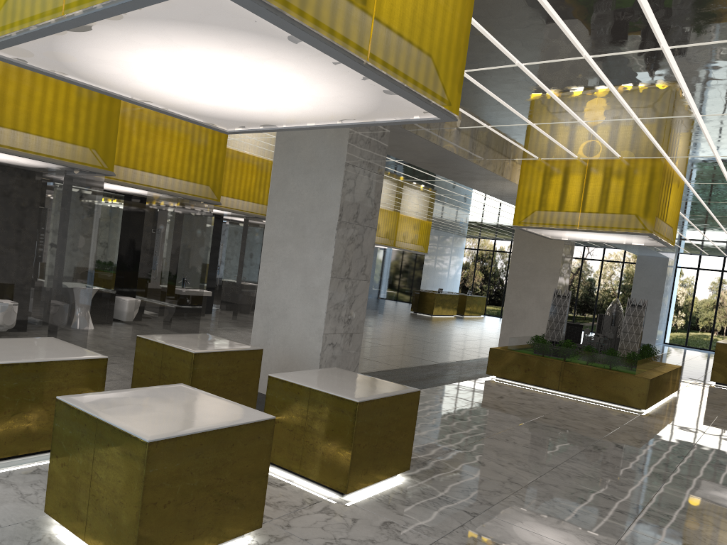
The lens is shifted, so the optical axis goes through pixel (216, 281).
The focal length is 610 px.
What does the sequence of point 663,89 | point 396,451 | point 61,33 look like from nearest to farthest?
point 61,33
point 396,451
point 663,89

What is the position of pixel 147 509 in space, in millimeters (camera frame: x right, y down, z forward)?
(-525, 1716, 4554)

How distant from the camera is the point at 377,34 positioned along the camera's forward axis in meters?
4.66

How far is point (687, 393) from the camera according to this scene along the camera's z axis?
18313mm

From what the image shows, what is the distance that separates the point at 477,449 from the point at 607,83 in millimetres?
6105

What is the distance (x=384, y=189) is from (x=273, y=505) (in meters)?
20.7

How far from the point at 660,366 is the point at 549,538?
14029 mm

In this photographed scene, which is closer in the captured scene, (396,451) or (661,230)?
(396,451)

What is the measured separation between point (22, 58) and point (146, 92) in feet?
4.22

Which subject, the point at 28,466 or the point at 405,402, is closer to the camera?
the point at 28,466

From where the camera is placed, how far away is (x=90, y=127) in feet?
39.6

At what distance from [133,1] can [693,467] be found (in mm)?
11441

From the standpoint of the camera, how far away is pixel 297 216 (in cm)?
1112

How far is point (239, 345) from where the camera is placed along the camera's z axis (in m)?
9.55

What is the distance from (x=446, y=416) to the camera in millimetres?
11415

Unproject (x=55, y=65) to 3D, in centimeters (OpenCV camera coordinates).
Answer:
(-150, -204, 571)

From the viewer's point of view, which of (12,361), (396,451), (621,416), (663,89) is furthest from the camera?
(621,416)

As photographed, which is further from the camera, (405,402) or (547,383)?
(547,383)

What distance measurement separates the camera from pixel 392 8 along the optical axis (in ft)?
15.6

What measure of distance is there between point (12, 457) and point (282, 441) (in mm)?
3123

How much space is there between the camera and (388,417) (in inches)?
283

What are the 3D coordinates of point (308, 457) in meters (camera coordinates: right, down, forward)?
(1.07, 2.05, 7.06)

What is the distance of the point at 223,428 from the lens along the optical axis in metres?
5.08
